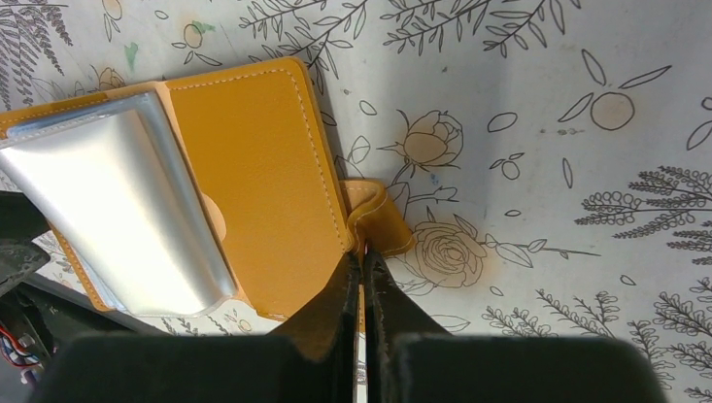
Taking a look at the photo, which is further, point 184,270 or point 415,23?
point 184,270

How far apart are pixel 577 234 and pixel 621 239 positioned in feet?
0.035

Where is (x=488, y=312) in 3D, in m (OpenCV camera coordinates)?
(0.045, 0.038, 0.141)

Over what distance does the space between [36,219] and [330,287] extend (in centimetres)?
17.7

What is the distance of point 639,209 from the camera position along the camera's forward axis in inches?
4.10

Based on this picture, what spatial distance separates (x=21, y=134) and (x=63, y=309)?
0.222 m

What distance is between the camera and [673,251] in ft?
0.344

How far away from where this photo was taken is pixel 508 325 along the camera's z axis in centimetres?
13.9

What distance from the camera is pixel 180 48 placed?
151 mm

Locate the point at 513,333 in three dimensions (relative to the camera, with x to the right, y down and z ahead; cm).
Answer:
(5.3, 4.5, 14.0)

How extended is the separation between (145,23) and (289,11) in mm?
64

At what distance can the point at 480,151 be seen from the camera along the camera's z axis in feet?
0.385

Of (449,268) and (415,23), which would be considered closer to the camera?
(415,23)

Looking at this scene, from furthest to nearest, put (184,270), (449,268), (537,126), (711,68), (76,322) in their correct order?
(76,322)
(184,270)
(449,268)
(537,126)
(711,68)

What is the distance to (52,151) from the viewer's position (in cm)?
15.7

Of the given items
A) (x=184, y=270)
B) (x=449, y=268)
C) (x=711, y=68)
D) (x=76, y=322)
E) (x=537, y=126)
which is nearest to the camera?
(x=711, y=68)

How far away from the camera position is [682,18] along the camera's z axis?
3.33 inches

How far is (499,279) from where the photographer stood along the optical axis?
5.22 inches

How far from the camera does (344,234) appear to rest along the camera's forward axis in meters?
0.145

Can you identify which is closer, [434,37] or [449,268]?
[434,37]

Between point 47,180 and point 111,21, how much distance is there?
0.214 ft

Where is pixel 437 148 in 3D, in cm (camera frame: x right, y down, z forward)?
(2.4, -1.6, 12.3)

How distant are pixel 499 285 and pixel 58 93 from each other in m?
0.211
